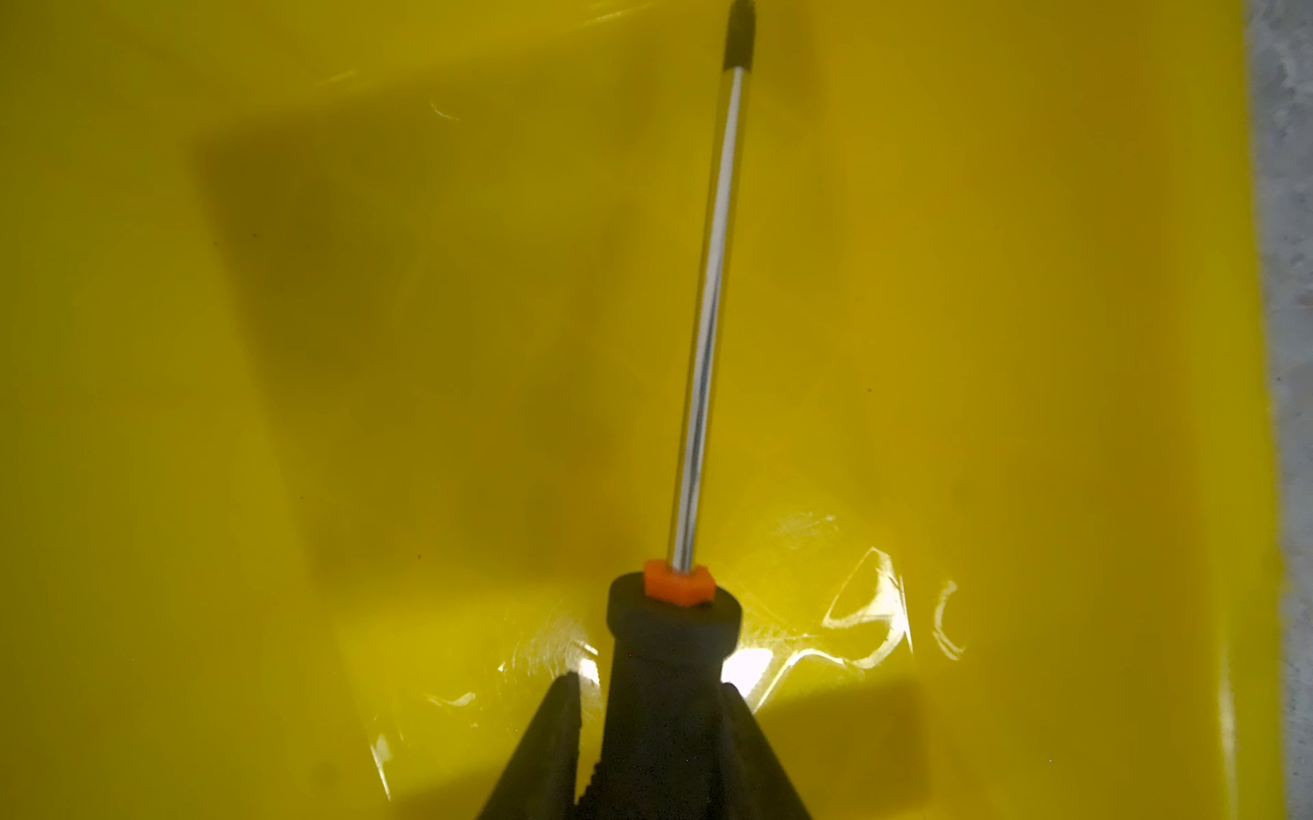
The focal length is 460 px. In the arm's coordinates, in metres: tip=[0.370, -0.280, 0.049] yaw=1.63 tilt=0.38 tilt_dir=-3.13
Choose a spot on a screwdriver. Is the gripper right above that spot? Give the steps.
Screwdriver: at (690, 764)
Where the gripper would land: (640, 686)
Offset right in the image ≈ 0.007 m
Offset up in the image ≈ 0.000 m
Image right, in the arm's axes = (cos(yaw), sin(yaw)) = (cos(1.63), sin(1.63)) = (-0.059, 0.998)
Image up, in the arm's axes = (-sin(yaw), cos(yaw)) = (-0.998, -0.059)
Move = offset right * image right + offset up * image up = 0.007 * (-0.059, 0.998) + 0.000 * (-0.998, -0.059) = (0.000, 0.007) m
Target = tip + move = (0.370, -0.280) + (0.000, 0.007) = (0.370, -0.273) m
Length of the move = sqrt(0.000^2 + 0.007^2) = 0.007 m
Lined up (within 0.02 m)? 0.007 < 0.02, so yes
